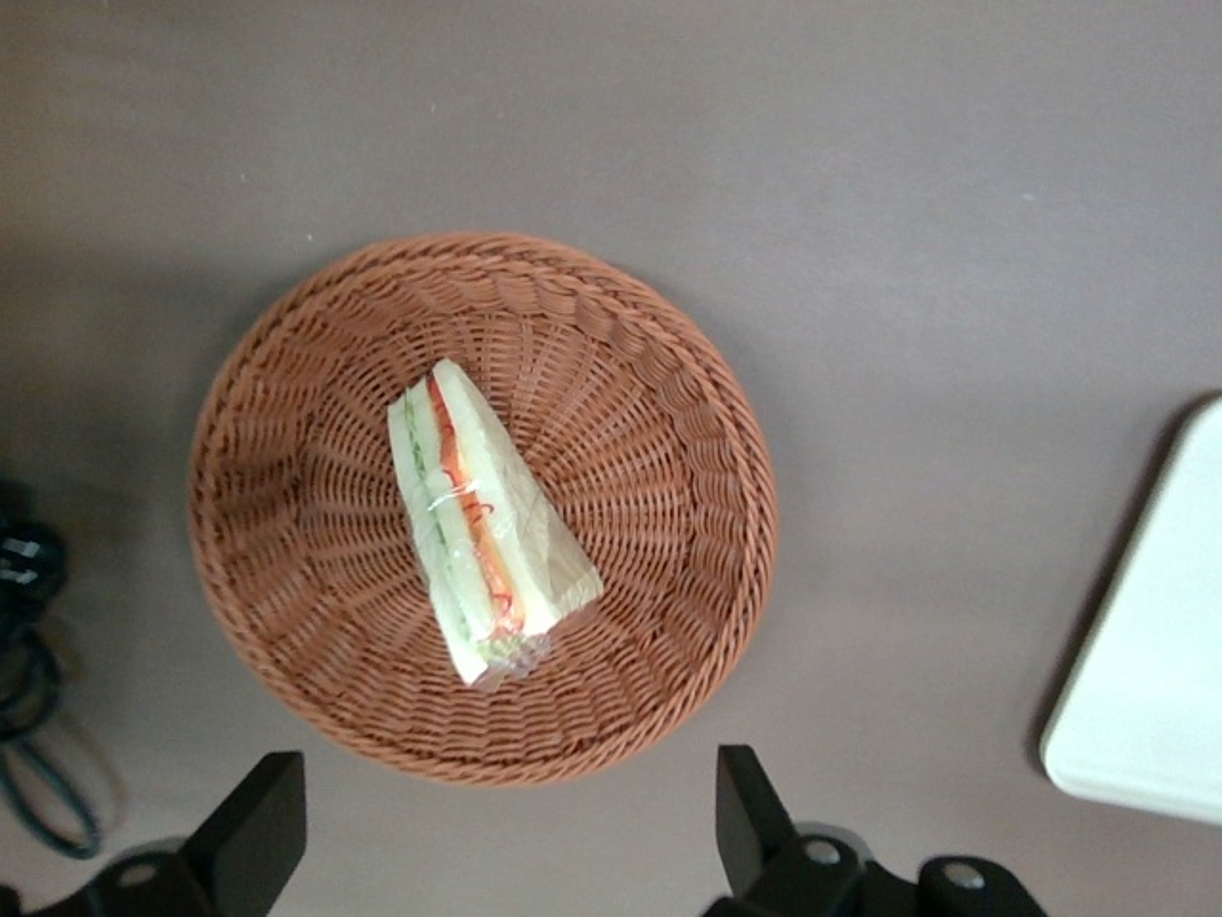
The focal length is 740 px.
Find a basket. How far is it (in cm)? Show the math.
Pixel: (289, 383)
Edge pixels: (189, 509), (774, 509)
Span in the image = 774 - 189 = 585 px
True span ~ 28.7 cm
Depth = focal length * true span / span in the image = 740 * 28.7 / 585 = 36.3 cm
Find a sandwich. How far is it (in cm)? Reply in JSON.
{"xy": [489, 532], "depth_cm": 31.9}
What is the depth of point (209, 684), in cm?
45.3
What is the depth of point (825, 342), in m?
0.398
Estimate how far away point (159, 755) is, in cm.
46.7
